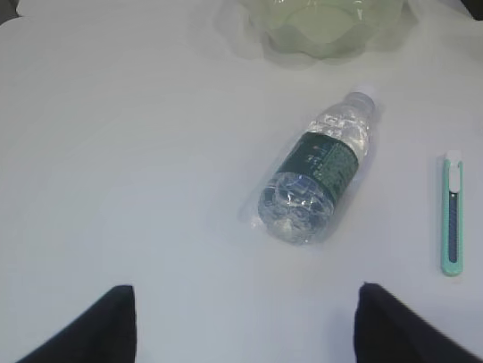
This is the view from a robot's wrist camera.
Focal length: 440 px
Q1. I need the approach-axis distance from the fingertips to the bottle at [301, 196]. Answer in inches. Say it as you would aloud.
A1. Nine inches.

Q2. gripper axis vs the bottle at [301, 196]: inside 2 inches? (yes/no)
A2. No.

